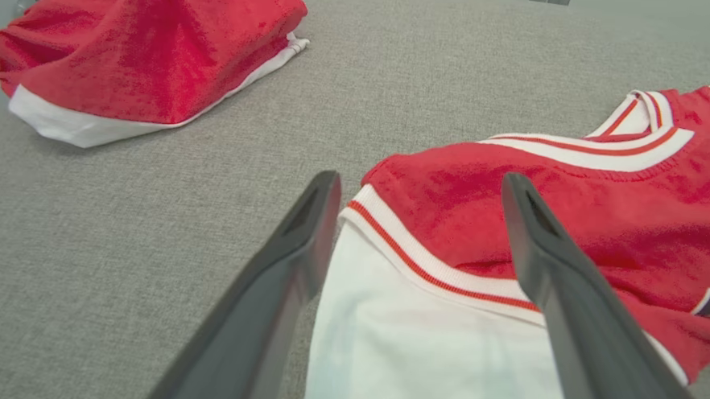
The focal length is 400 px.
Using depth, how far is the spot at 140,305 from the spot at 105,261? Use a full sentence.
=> Measured in 3D, the distance from the spot at 140,305 to the spot at 105,261 is 30 millimetres.
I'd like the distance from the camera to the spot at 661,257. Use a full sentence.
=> The camera is separated from the spot at 661,257 by 144 millimetres.
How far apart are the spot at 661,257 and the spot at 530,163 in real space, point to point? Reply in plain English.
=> Straight-line distance, the spot at 661,257 to the spot at 530,163: 64 millimetres.
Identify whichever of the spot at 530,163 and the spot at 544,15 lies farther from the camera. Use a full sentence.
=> Of the spot at 530,163 and the spot at 544,15, the one sitting further away is the spot at 544,15.
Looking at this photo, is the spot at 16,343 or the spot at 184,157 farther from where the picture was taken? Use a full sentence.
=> Comparing the spot at 184,157 and the spot at 16,343, the more distant object is the spot at 184,157.
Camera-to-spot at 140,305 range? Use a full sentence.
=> The range from the camera to the spot at 140,305 is 181 millimetres.
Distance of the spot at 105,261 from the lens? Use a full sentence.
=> The distance from the camera to the spot at 105,261 comes out to 193 millimetres.
